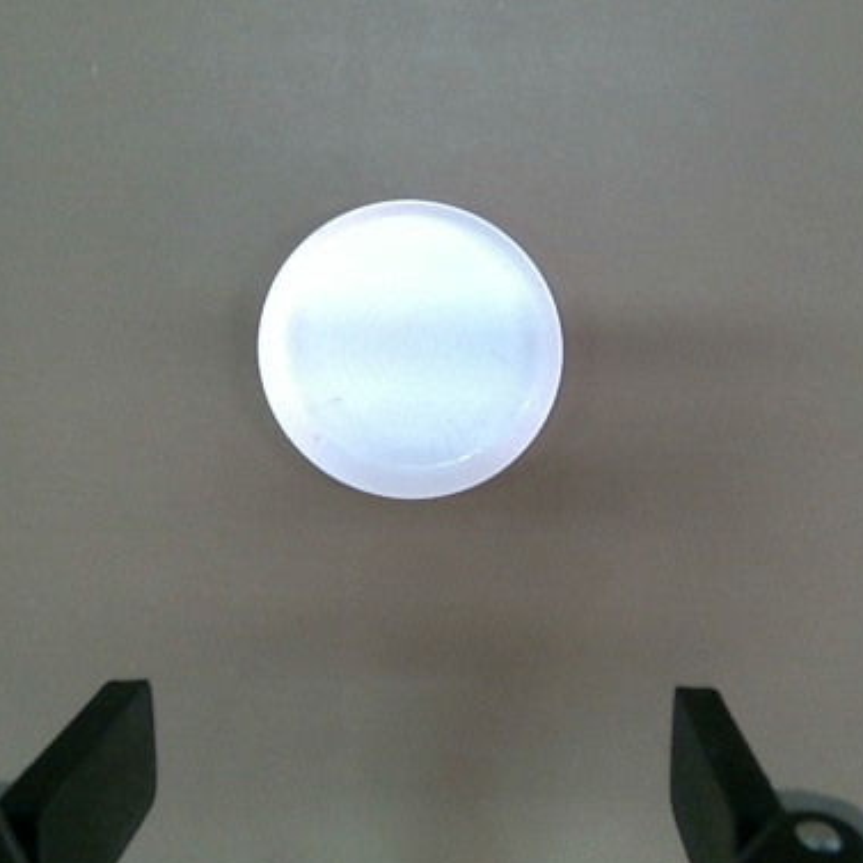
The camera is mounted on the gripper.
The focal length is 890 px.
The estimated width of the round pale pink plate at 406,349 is 0.186m.
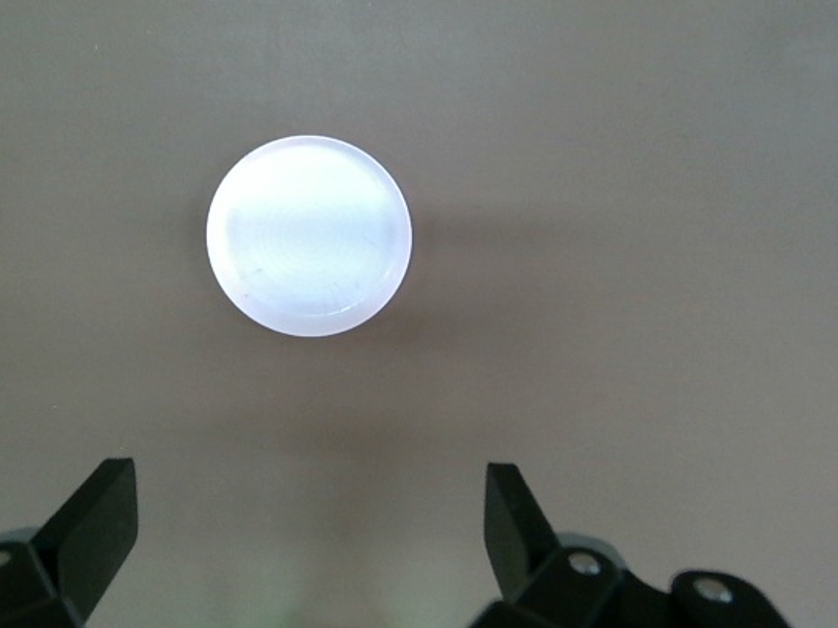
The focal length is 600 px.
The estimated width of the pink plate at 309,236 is 0.186m.
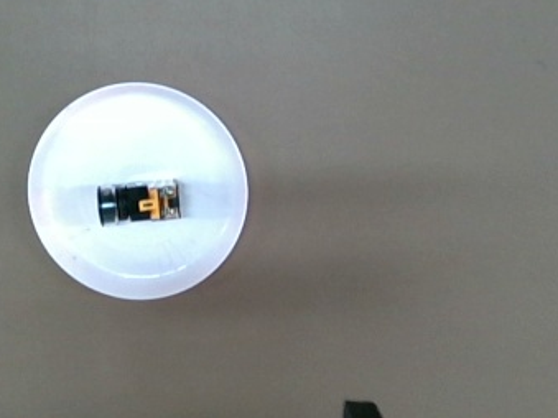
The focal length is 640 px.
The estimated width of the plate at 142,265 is 0.186m.
